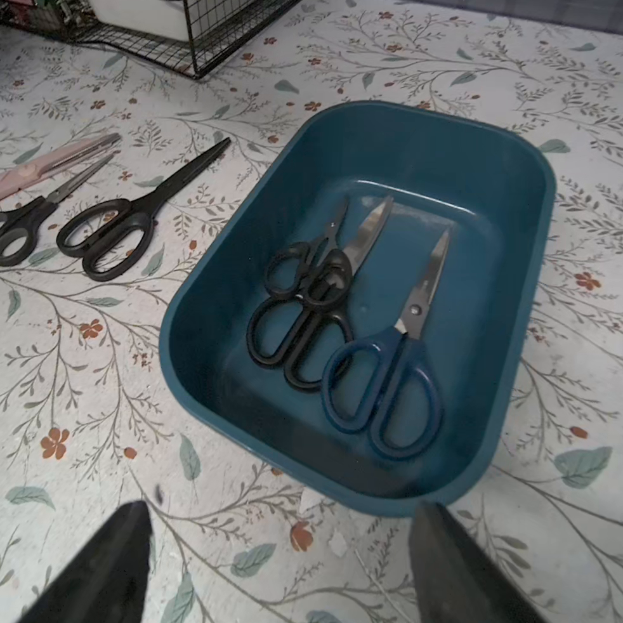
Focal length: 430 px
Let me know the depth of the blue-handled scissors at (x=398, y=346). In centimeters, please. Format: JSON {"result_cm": 25.9}
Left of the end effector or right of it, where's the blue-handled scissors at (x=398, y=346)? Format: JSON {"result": "right"}
